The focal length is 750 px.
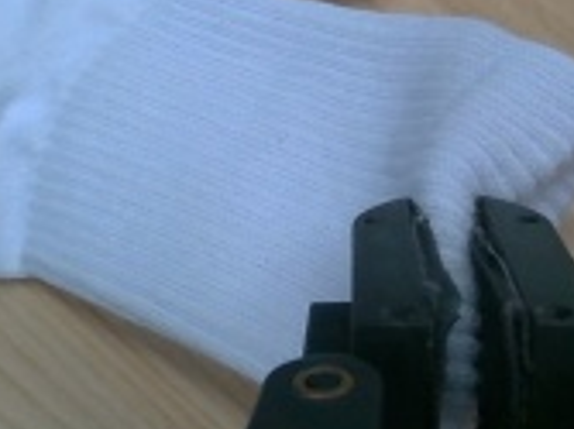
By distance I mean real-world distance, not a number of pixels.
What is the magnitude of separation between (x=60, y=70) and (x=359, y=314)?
0.122 meters

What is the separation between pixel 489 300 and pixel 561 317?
1.2 cm

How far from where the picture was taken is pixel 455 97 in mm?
121

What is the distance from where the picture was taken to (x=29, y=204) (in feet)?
0.529

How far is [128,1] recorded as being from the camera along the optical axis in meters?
0.180

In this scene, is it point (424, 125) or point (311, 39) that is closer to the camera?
point (424, 125)

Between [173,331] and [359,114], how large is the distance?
0.050 meters

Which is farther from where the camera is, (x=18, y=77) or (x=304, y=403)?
(x=18, y=77)

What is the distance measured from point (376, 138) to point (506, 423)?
0.064 metres

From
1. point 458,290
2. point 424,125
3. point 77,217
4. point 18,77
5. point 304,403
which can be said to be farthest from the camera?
point 18,77

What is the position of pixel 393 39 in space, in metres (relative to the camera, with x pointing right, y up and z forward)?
(0.020, 0.033, 0.140)

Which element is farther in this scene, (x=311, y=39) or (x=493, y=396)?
(x=311, y=39)

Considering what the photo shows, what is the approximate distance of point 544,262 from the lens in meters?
0.084

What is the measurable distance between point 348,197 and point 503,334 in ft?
0.165

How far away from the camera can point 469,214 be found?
103 mm

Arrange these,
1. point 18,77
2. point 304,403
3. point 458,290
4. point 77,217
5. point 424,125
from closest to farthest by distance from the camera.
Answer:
1. point 304,403
2. point 458,290
3. point 424,125
4. point 77,217
5. point 18,77

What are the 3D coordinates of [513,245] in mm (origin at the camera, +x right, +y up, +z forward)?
(27, -4, 88)

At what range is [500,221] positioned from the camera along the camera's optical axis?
3.69 inches

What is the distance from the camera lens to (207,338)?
0.121m

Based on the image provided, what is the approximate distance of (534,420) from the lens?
0.242 feet

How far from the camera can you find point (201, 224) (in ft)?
0.449

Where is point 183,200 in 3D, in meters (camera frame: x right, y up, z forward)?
(-0.018, 0.003, 0.142)

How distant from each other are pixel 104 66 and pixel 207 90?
2.9 centimetres
